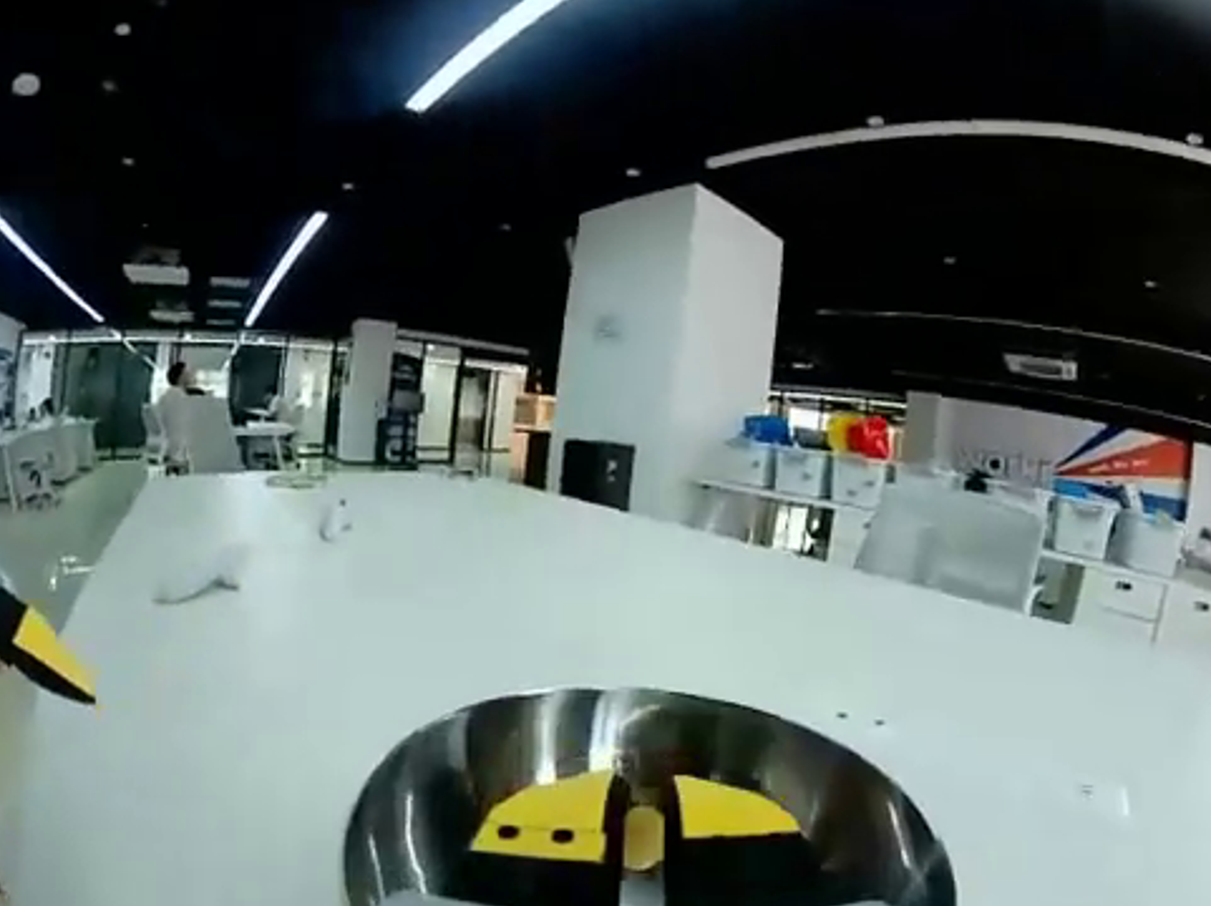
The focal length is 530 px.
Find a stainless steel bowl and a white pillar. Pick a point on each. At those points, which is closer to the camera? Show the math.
Stainless steel bowl: pixel (421, 809), depth ≈ 15.0 cm
White pillar: pixel (678, 273), depth ≈ 280.0 cm
Compare the depths: 15.0 < 280.0
Closer to the camera: stainless steel bowl
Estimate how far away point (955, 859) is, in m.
0.23
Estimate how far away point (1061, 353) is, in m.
4.36
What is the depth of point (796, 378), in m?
6.41
